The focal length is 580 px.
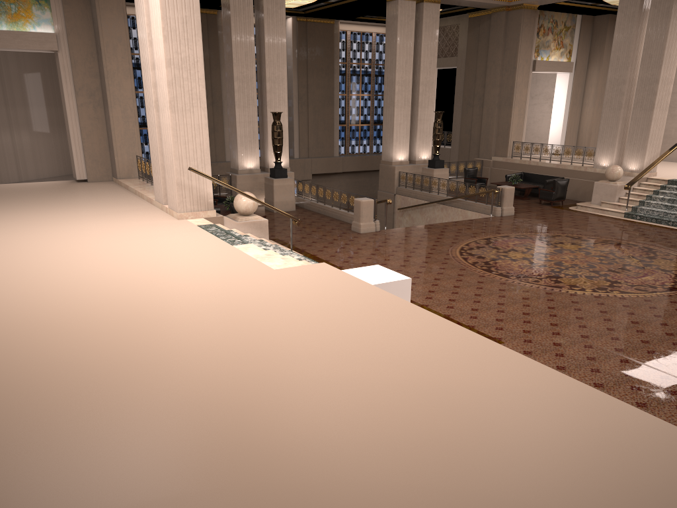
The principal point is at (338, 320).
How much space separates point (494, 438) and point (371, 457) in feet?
2.85

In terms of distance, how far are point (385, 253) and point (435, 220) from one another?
7.04 metres

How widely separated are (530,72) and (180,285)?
66.9 ft

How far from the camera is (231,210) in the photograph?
44.5ft

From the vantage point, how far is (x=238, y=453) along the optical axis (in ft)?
12.2

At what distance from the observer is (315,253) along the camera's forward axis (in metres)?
12.6

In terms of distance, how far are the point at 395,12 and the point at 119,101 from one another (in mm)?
9642

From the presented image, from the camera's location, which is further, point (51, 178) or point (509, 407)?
point (51, 178)

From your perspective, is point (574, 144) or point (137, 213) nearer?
point (137, 213)

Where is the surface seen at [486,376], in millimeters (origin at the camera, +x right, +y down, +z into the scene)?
(1214, 458, 4784)

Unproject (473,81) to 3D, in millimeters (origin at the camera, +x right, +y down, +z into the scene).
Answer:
(5375, -9579, 23272)

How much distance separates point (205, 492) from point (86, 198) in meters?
11.7

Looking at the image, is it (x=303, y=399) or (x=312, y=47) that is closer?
(x=303, y=399)

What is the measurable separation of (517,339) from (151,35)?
8.54 m

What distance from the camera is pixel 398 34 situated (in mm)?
19245

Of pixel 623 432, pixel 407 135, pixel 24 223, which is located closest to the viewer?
pixel 623 432

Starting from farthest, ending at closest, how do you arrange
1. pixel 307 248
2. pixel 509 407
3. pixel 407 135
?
pixel 407 135, pixel 307 248, pixel 509 407

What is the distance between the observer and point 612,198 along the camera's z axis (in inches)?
688

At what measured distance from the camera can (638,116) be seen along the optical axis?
17.5 m

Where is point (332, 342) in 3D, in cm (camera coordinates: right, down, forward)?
(-6, 21, 543)

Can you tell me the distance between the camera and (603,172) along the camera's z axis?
18775mm

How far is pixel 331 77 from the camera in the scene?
25652 mm

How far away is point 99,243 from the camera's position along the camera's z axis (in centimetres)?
917
